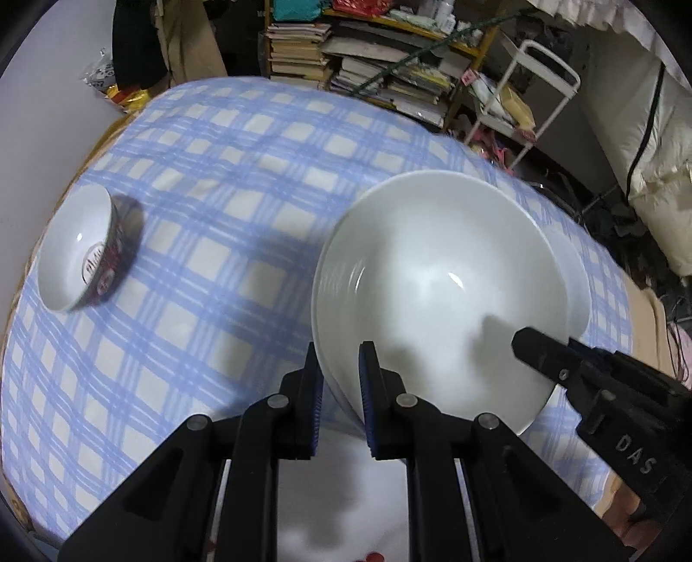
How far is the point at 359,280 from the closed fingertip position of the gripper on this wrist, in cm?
4.0

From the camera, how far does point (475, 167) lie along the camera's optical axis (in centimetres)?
27.5

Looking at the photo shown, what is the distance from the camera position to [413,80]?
0.672 meters

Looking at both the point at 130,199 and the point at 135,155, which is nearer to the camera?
the point at 130,199

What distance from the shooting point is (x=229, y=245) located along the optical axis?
19.5cm

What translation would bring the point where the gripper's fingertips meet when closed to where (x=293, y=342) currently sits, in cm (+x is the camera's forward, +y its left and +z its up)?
(4.7, 3.3, -0.8)

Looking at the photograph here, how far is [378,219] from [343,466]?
0.538ft

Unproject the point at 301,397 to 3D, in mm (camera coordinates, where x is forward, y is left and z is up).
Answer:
(81, 14, -38)

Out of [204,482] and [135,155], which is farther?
[135,155]

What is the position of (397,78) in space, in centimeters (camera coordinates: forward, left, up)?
(70.7, -18.7, 69.2)

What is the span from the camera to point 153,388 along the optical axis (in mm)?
153

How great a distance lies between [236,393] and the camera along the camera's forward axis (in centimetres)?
16.2

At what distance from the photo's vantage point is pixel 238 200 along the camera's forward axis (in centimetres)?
21.2

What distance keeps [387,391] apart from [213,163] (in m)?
0.254

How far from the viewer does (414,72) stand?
2.112ft

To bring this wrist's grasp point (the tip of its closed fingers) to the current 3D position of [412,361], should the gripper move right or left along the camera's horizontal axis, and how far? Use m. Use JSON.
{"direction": "right", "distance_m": 0.043}

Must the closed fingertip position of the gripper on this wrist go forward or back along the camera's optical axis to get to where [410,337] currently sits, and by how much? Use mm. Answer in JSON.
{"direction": "forward", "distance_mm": 30}

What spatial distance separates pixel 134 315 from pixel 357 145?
0.264 m

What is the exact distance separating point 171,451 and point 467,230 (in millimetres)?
175

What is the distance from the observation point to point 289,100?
27.0 cm

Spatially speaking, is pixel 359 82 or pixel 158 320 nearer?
pixel 158 320

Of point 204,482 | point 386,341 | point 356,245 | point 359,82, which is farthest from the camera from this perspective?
point 359,82

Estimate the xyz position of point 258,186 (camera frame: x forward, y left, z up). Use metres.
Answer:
(0.219, 0.075, 0.083)

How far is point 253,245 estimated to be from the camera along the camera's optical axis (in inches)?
7.76

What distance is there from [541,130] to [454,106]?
0.331 m

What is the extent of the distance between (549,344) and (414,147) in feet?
0.798

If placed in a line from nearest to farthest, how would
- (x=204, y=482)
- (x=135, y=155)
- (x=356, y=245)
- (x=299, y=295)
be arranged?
(x=204, y=482)
(x=356, y=245)
(x=299, y=295)
(x=135, y=155)
